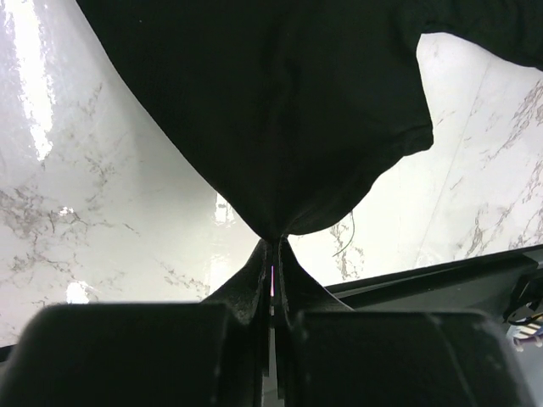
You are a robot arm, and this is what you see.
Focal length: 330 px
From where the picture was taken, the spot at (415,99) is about 198 millimetres away.
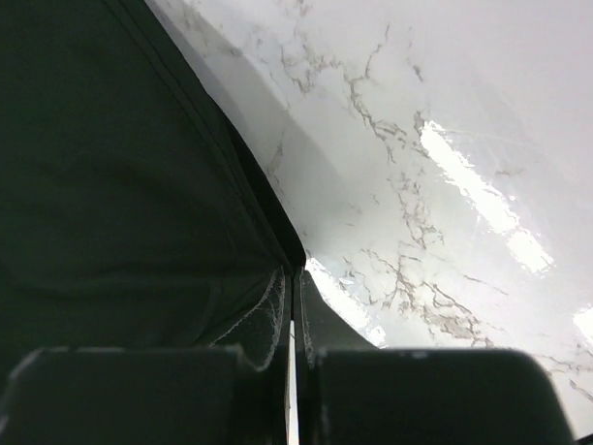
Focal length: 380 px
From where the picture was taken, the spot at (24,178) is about 196 millimetres away.
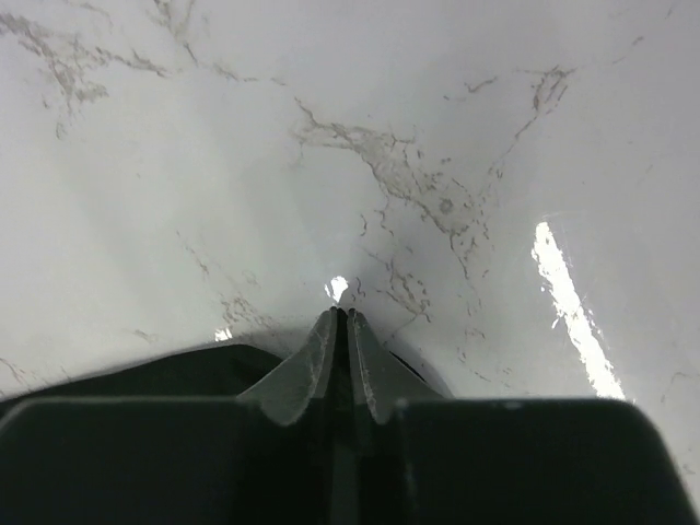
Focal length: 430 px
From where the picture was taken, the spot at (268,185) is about 151 millimetres away.
